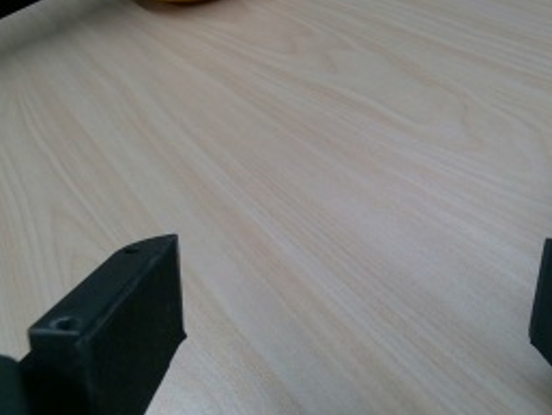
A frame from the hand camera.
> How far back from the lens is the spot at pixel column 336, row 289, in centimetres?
16.7 cm
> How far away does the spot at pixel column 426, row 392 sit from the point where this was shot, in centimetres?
13.3 cm
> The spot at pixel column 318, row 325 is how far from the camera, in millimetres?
158 mm
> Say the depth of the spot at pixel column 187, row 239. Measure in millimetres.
206 mm
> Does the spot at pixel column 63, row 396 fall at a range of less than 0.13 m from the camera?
yes
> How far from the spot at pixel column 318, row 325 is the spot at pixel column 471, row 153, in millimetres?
100 mm
